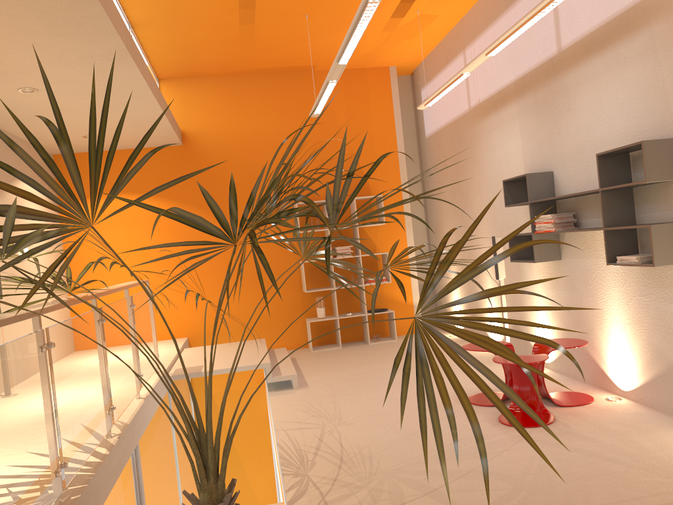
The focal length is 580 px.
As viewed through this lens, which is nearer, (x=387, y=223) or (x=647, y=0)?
(x=647, y=0)

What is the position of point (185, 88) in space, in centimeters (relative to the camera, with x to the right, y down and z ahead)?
(-205, -222, 790)

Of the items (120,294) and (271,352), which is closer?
(271,352)

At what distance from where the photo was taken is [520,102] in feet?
18.3

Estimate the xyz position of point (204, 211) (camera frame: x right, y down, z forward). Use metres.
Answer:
(-1.79, -0.56, 7.94)

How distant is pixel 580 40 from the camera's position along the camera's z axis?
14.9 feet

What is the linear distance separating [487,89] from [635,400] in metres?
3.51

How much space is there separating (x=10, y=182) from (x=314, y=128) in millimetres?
3857

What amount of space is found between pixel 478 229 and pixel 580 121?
2403 mm

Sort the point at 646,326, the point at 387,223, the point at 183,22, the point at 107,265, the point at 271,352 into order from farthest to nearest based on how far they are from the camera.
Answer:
1. the point at 387,223
2. the point at 107,265
3. the point at 271,352
4. the point at 183,22
5. the point at 646,326

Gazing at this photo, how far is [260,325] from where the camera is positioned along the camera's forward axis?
8.06m

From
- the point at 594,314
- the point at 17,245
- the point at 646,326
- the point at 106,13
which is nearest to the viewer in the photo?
the point at 17,245

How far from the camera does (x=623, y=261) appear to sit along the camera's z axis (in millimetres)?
3949

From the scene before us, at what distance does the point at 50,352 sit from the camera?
266cm

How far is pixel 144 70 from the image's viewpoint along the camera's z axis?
5001 mm

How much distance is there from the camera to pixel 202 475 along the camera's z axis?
2.70 m

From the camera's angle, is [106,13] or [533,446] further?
[106,13]

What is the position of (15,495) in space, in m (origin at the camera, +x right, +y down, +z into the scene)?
(-1.17, 0.89, 2.13)

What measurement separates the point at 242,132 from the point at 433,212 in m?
2.94

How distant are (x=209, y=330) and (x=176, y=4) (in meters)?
4.17

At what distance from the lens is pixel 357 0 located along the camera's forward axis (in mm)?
5944

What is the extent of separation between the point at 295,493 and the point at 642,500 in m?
1.82

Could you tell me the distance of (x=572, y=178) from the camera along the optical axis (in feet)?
15.9
